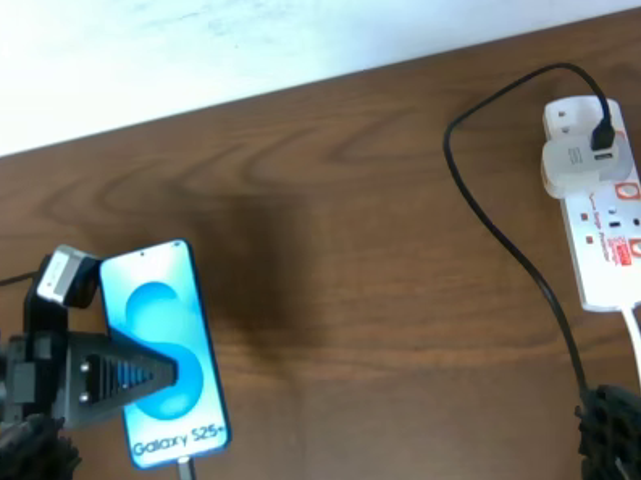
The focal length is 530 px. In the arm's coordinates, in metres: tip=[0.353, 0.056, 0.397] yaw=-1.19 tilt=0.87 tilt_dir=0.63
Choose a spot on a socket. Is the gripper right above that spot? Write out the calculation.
Socket: pixel (611, 235)
Where the gripper would land: (442, 471)
Offset right in the image ≈ 0.163 m
Offset up in the image ≈ 0.189 m
Image right, in the arm's axes = (cos(yaw), sin(yaw)) = (cos(-1.19), sin(-1.19)) = (0.372, -0.928)
Image up, in the arm's axes = (-sin(yaw), cos(yaw)) = (0.928, 0.372)
Move = offset right * image right + offset up * image up = 0.163 * (0.372, -0.928) + 0.189 * (0.928, 0.372) = (0.236, -0.081) m
Target = tip + move = (0.353, 0.056) + (0.236, -0.081) = (0.589, -0.025) m
Distance to move = sqrt(0.236^2 + (-0.081)^2) = 0.250 m
Lined up (within 0.02 m)? 0.250 >= 0.02, so no
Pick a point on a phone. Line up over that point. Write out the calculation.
Phone: pixel (176, 421)
Where the gripper would land: (442, 471)
Offset right in the image ≈ -0.173 m
Offset up in the image ≈ 0.031 m
Image right, in the arm's axes = (cos(yaw), sin(yaw)) = (cos(-1.19), sin(-1.19)) = (0.372, -0.928)
Image up, in the arm's axes = (-sin(yaw), cos(yaw)) = (0.928, 0.372)
Move = offset right * image right + offset up * image up = -0.173 * (0.372, -0.928) + 0.031 * (0.928, 0.372) = (-0.036, 0.172) m
Target = tip + move = (0.353, 0.056) + (-0.036, 0.172) = (0.317, 0.228) m
Distance to move = sqrt((-0.036)^2 + 0.172^2) = 0.176 m
Lined up before moving (within 0.02 m)? 0.176 >= 0.02, so no
